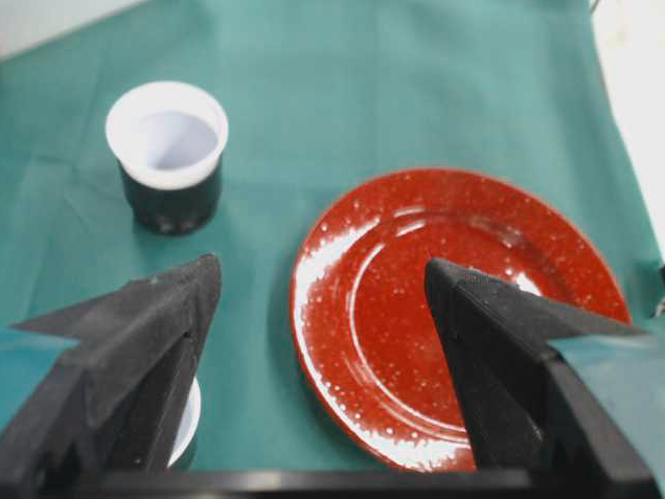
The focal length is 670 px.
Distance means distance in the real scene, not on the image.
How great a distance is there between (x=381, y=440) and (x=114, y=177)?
11.33 inches

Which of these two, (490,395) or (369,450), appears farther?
(369,450)

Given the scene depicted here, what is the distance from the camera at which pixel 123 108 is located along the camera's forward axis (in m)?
0.46

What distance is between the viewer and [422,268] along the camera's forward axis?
1.711 ft

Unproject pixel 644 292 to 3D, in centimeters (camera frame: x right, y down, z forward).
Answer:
(25.4, 3.5, 54.3)

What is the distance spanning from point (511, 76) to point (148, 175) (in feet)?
1.26

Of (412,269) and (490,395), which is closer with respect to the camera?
(490,395)

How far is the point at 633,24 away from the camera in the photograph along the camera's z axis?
0.72m

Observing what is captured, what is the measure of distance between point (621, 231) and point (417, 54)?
25.2cm

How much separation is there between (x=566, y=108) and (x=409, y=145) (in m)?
0.17

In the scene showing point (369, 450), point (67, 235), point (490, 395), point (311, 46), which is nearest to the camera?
point (490, 395)

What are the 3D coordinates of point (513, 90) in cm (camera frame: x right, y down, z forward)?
(17.5, -15.3, 64.2)

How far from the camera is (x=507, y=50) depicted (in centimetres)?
67.0

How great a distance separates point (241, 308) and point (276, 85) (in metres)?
0.23

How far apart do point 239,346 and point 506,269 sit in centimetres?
22.0

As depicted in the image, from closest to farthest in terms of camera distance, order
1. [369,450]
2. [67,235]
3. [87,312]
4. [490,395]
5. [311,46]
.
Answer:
[87,312] → [490,395] → [369,450] → [67,235] → [311,46]

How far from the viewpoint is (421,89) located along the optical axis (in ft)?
2.05

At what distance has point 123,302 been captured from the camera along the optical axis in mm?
107

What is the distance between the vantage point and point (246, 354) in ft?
1.52

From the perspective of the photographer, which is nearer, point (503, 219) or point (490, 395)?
point (490, 395)

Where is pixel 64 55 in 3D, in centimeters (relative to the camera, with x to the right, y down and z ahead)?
(-23.6, -17.1, 58.0)

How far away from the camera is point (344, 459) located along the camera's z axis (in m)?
0.44

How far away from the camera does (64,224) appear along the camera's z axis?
49.6cm
